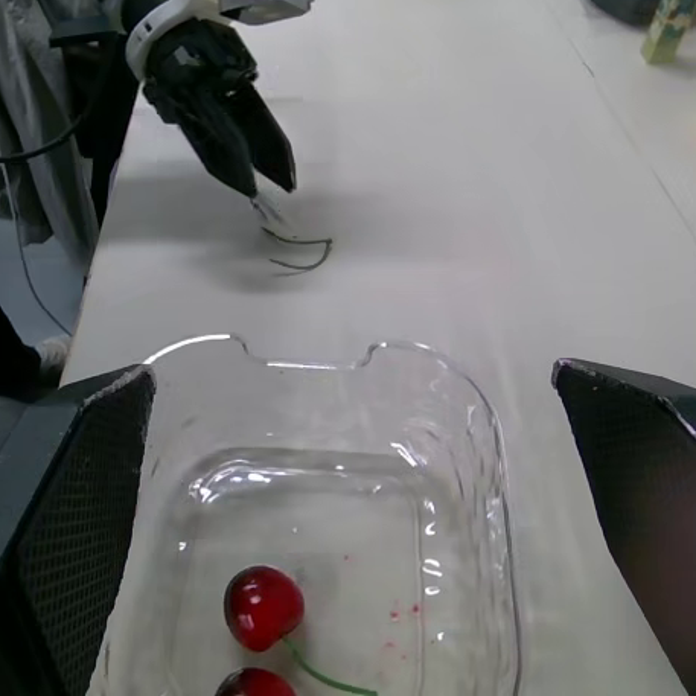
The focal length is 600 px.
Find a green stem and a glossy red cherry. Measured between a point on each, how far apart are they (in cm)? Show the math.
Green stem: at (297, 657), depth ≈ 23.6 cm
Glossy red cherry: at (264, 600), depth ≈ 22.9 cm
Gap in the image plane ≈ 2.9 cm
Depth gap = 23.6 - 22.9 = 0.7 cm
Distance = √(gap in the image plane² + depth gap²) = √(2.9² + 0.7²) = 3.0 cm
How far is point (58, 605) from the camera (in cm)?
6.3
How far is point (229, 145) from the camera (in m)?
0.340
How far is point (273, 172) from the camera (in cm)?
38.7
